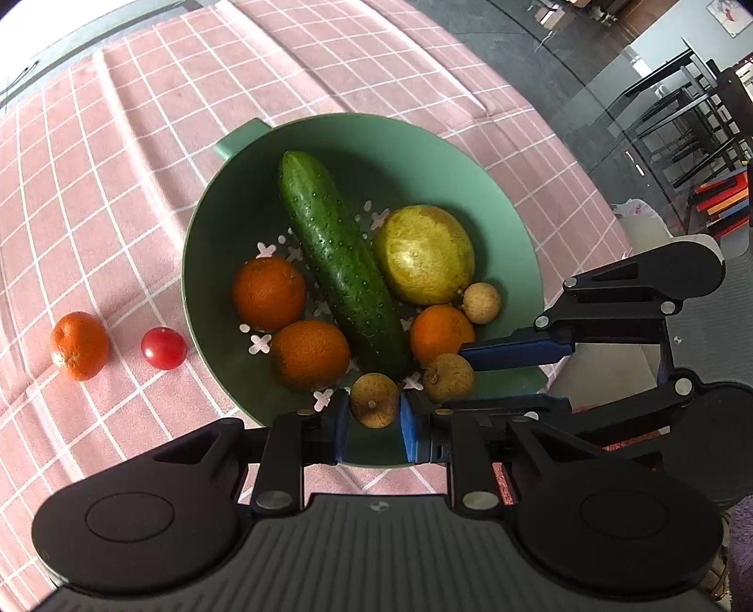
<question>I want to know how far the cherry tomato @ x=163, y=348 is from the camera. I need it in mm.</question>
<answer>174 millimetres.</answer>
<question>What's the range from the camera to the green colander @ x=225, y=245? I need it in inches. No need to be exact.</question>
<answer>7 inches.</answer>
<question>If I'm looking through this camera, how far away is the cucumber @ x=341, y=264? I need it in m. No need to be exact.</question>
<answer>0.19 metres.</answer>
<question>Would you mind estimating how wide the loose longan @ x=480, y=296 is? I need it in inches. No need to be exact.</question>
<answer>1 inch.</answer>
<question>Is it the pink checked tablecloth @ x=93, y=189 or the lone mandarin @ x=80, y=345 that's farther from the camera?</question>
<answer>The pink checked tablecloth.</answer>
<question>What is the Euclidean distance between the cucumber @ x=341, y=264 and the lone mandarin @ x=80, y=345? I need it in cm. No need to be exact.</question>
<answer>16 centimetres.</answer>
